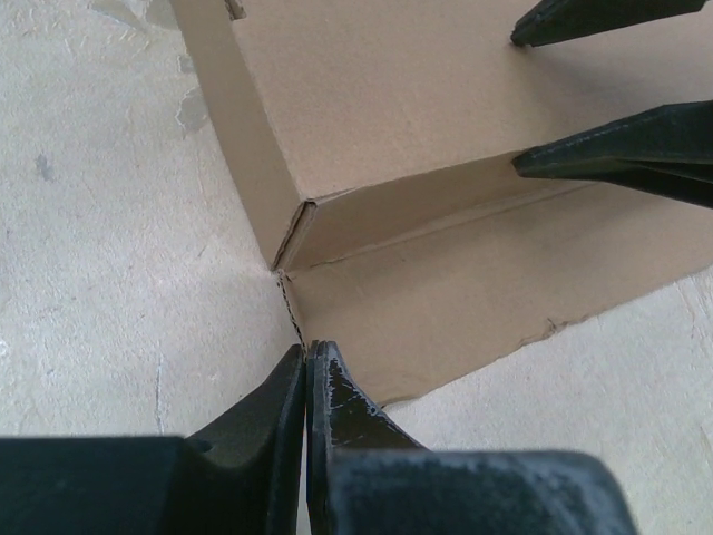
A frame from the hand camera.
Q: For this image, determine the depth of the point at (273, 212). Report lengths in millimetres.
A: 152 mm
Q: depth from camera for the point at (97, 292)
Report lengths in millimetres.
A: 160 mm
Q: Is the point at (706, 299) farther from the camera than the point at (513, 346)? Yes or no?
A: yes
Q: Looking at this photo, what's the depth of the point at (521, 479)? Report lengths in millimetres.
A: 32 mm
Q: How far from the camera would you say the point at (650, 350) is? Report lengths in millimetres.
A: 227 mm
Q: Could you estimate how far the point at (398, 262) is from the camera? Report lengths in millimetres.
A: 195 mm
